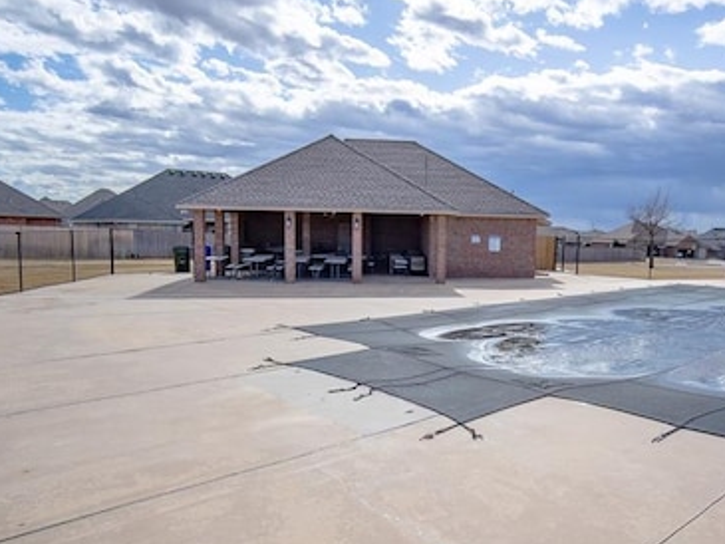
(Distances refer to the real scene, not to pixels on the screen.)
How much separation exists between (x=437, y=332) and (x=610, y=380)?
4097mm

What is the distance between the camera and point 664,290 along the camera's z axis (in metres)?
20.4

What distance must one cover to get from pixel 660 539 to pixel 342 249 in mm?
22706

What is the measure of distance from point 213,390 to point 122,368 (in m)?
1.91

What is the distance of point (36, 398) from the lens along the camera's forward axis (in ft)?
23.4

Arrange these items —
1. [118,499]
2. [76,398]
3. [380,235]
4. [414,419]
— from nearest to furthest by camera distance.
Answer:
[118,499]
[414,419]
[76,398]
[380,235]

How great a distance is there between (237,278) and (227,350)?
14.1 metres

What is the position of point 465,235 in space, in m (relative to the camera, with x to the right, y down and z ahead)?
(4.25, -1.46, 24.72)

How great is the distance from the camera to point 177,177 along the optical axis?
177 ft

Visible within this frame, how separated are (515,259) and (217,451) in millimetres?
21285

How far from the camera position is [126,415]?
20.9 feet

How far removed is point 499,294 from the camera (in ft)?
60.2

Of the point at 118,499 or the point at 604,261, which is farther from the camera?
the point at 604,261

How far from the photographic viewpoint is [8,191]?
50.4m

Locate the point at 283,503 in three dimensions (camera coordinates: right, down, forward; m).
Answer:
(-0.53, 1.58, 4.18)

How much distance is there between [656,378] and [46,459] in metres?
6.62

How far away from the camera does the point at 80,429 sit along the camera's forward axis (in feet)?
19.6

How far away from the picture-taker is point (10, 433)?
593cm

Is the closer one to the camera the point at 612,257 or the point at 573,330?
the point at 573,330

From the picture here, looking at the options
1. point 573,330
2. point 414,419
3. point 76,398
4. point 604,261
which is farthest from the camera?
point 604,261

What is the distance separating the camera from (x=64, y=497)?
175 inches

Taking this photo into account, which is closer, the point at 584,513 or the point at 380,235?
the point at 584,513

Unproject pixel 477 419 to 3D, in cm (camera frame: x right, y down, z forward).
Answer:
(114, 145, 583)
